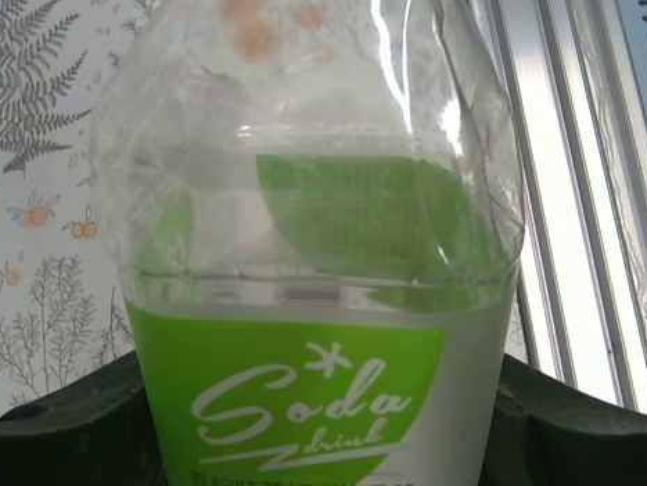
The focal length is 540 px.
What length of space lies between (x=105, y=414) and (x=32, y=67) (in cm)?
36.7

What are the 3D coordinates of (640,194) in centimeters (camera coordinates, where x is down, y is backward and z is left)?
(-2.9, -31.9, -18.7)

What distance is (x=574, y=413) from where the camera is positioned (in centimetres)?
7.5

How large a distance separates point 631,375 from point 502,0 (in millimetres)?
241

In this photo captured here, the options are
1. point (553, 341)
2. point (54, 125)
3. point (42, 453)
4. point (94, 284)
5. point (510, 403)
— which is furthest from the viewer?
point (54, 125)

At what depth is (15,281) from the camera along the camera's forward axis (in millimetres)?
340

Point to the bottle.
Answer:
[311,327]

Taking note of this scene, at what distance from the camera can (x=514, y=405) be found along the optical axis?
0.08 metres

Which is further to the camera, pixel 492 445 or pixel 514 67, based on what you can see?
pixel 514 67

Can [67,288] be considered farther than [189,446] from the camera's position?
Yes

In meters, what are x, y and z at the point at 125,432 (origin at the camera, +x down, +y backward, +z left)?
(0.028, -0.078, 0.029)

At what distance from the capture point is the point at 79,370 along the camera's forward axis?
327 mm

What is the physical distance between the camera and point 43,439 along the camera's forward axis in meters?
0.06

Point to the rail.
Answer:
(572, 187)

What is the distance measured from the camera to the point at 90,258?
339 mm

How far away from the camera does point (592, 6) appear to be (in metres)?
0.34

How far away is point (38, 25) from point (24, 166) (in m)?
0.10

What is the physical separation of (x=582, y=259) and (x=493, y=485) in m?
0.27

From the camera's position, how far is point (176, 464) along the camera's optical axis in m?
0.08
